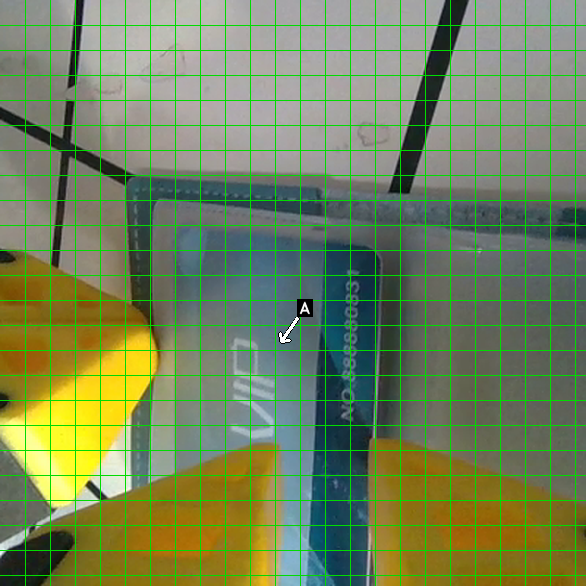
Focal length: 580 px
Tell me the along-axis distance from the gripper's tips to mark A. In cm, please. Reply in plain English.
Still 2.6 cm.
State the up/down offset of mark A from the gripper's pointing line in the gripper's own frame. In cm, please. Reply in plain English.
Nudge it 0.7 cm up.
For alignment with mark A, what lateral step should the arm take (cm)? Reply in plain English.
My estimate is 0.8 cm left.
